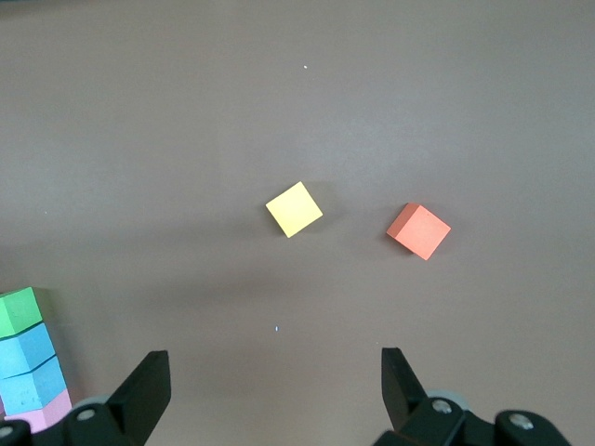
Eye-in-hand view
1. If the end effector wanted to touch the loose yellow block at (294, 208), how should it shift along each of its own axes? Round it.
Move 1cm to the right, 4cm up and 37cm forward.
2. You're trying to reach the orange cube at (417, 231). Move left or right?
Looks like right.
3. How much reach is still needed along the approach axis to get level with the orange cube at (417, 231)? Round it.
38cm.
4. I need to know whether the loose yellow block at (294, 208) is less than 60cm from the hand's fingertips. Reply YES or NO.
YES
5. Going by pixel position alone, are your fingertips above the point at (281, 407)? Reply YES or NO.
YES.
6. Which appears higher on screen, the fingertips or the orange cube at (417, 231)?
In the image, the orange cube at (417, 231) appears higher than the fingertips.
